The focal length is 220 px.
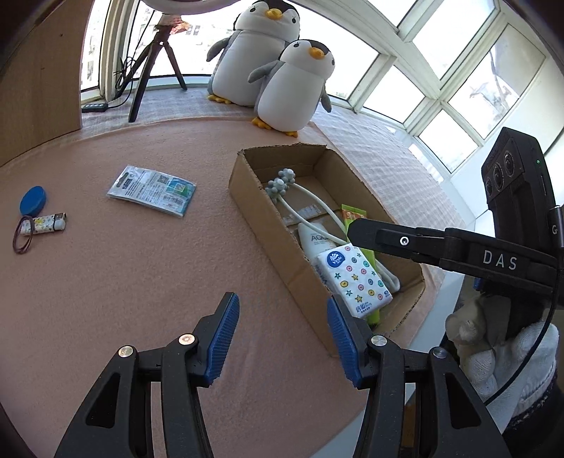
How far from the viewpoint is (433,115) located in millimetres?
1034

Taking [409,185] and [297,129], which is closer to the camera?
[297,129]

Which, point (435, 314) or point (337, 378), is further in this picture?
point (435, 314)

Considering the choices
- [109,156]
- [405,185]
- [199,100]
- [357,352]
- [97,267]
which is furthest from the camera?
[405,185]

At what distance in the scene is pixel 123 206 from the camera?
0.671ft

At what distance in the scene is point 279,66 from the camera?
0.31 m

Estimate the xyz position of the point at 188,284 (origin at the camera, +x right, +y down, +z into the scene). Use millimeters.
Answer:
(-93, 44, 197)

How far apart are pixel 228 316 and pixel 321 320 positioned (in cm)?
13.2

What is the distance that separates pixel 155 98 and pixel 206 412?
553mm

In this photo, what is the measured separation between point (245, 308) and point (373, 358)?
0.522ft

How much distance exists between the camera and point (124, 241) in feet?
0.62

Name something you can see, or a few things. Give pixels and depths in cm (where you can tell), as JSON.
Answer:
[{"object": "blue cap", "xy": [33, 200]}, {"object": "printed sachet", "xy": [152, 190], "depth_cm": 22.4}, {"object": "open cardboard box", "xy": [246, 197], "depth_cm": 24.2}, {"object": "small lighter", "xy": [44, 223]}, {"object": "hair band", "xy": [23, 240]}, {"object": "dotted tissue pack", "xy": [354, 276], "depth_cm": 19.5}]

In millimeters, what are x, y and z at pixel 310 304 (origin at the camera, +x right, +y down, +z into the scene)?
(27, 64, 210)

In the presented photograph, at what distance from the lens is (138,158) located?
0.25 meters

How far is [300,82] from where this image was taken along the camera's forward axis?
31.8 cm

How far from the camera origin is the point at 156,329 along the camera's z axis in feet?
0.53

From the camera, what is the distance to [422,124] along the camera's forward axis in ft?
3.67

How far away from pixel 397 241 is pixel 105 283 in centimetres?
24.8
